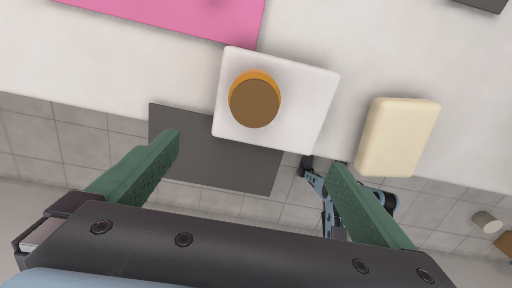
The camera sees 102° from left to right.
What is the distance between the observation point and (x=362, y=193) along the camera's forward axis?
0.120 metres

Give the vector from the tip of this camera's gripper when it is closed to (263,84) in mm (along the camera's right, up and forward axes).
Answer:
(9, 85, 106)

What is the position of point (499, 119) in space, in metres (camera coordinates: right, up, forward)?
(0.525, 0.053, 0.446)

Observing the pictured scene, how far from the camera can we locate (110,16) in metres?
0.364

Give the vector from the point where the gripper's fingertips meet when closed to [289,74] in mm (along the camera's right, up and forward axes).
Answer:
(55, 124, 187)

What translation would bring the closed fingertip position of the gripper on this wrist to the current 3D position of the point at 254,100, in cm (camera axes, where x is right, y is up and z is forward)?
(-0.2, 6.7, 11.5)

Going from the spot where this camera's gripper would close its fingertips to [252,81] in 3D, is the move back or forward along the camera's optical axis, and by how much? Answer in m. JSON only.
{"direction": "forward", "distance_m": 0.105}

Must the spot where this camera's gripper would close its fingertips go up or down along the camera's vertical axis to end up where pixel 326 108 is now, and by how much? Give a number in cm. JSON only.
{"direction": "up", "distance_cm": 7.3}

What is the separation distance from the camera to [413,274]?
0.201 feet

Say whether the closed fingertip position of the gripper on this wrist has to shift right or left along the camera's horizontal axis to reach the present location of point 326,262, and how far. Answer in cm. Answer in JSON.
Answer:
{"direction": "right", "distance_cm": 2.0}

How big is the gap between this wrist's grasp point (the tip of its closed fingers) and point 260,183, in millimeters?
360

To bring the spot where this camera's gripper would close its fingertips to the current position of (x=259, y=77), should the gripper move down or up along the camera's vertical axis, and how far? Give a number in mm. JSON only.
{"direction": "up", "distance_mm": 99}

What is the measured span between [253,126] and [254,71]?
3.05 inches

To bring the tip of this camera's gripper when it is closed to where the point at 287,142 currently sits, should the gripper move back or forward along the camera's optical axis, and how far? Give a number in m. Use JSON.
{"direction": "forward", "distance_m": 0.239}

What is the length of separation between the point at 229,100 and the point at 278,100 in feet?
0.232

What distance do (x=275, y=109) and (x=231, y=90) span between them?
6.7cm

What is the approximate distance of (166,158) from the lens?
0.123 metres

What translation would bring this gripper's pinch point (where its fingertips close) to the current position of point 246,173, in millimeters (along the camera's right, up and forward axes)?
(-22, -59, 338)

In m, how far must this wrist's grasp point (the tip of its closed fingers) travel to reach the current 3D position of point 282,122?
0.233

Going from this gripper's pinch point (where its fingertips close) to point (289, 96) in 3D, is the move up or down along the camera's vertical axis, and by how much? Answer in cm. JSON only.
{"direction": "up", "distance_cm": 9.2}
